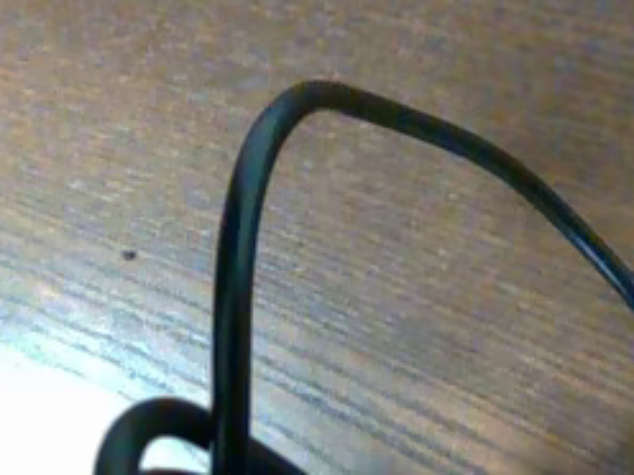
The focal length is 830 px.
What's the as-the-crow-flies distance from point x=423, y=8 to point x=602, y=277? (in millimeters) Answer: ~66mm.
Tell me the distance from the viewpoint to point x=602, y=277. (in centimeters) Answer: ~15.5cm.
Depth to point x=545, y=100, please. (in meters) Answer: ~0.164m.
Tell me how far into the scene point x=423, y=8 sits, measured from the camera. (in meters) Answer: ~0.179m.
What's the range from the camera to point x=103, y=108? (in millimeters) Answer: ~220mm.
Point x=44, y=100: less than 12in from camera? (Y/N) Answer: Y.
